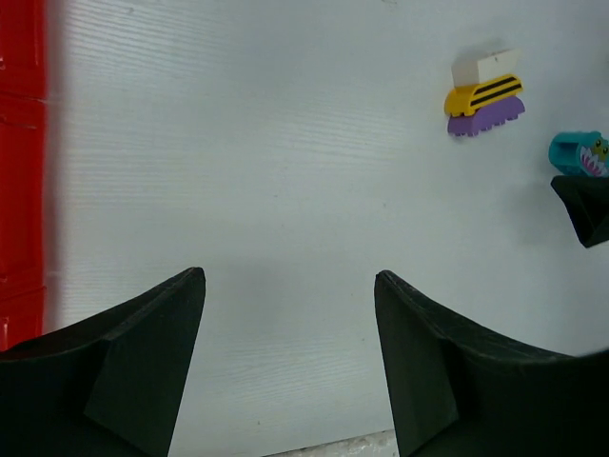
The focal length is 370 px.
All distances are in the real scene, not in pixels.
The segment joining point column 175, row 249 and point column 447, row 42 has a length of 11.7 in.
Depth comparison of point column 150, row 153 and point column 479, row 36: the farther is point column 479, row 36.
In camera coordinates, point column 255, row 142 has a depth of 11.6 in.
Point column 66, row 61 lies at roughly 9.6 in from the camera.
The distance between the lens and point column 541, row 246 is 17.0 in.
